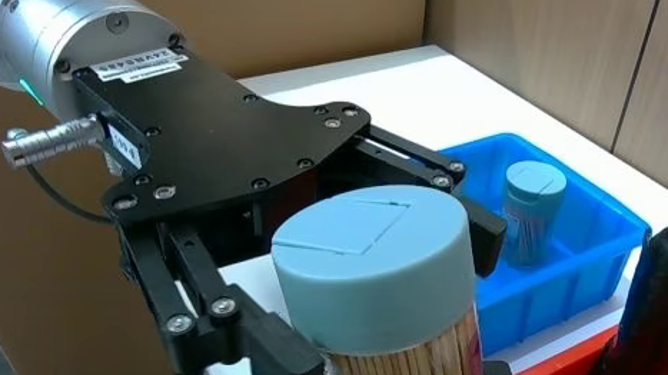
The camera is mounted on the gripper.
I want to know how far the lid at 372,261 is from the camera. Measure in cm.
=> 11.6 centimetres.
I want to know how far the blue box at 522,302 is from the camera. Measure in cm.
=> 39.2 centimetres.
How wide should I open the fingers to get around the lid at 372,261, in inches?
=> 1.7 inches.
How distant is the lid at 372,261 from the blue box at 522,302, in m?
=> 0.297 metres.
